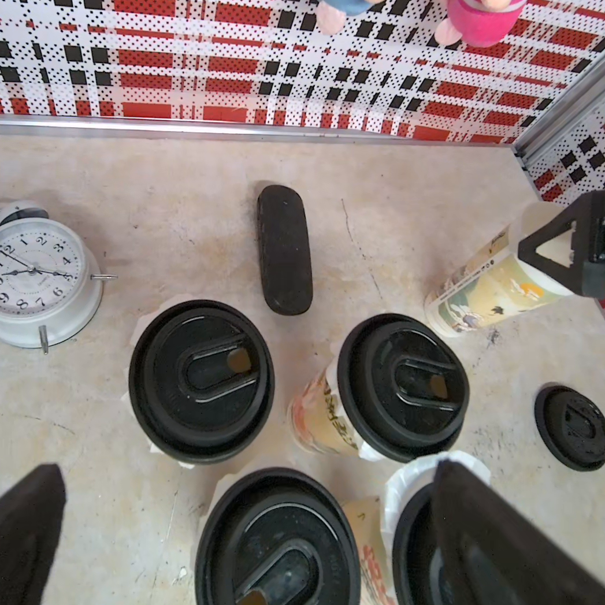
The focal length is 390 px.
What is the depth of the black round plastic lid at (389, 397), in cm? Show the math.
Actual size ≈ 8.1 cm
Edge pixels: (354, 427), (449, 348)
Size in the image = √((449 − 354)² + (427 − 348)²) = 124 px
Distance from the camera = focal length × actual size ÷ size in the image = 390 × 8.1 ÷ 124 = 25.5 cm
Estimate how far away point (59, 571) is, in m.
0.31
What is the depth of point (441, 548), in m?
0.09
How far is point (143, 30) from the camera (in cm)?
47.1
